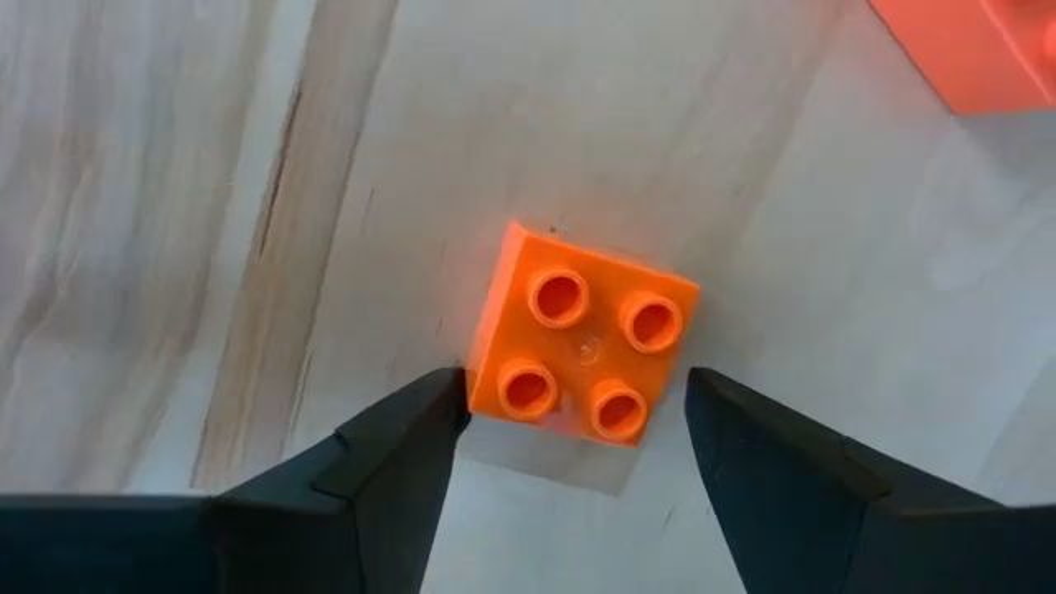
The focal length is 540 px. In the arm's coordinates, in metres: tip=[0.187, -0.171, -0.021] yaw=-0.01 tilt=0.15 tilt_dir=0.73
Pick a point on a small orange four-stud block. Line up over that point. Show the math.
Small orange four-stud block: pixel (581, 357)
Where the gripper would land: (581, 395)
Error right in the picture ≈ -0.003 m
Error up in the picture ≈ 0.014 m
Picture right, in the arm's axes = (cos(yaw), sin(yaw)) = (cos(-0.01), sin(-0.01)) = (1.000, -0.010)
Picture up, in the arm's axes = (-sin(yaw), cos(yaw)) = (0.010, 1.000)
Move = error right * picture right + error up * picture up = -0.003 * (1.000, -0.010) + 0.014 * (0.010, 1.000) = (-0.003, 0.014) m
Goal = tip + move = (0.187, -0.171) + (-0.003, 0.014) = (0.184, -0.157) m
Distance to move = sqrt((-0.003)^2 + 0.014^2) = 0.014 m
Lined up before the move (within 0.02 m)? 0.014 < 0.02, so yes
